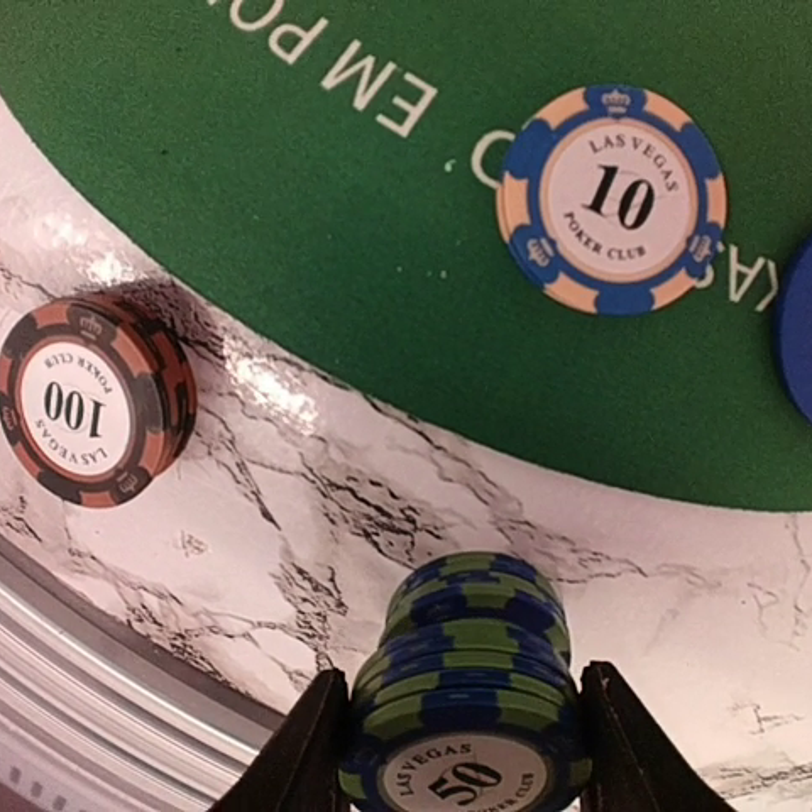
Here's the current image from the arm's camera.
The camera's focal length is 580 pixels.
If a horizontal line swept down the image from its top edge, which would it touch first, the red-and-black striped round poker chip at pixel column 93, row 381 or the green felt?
The green felt
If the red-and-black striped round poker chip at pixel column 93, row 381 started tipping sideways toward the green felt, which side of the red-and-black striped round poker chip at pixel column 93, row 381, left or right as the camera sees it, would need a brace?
Right
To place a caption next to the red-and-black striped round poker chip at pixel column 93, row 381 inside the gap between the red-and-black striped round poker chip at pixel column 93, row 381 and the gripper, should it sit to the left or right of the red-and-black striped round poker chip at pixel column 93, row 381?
Right
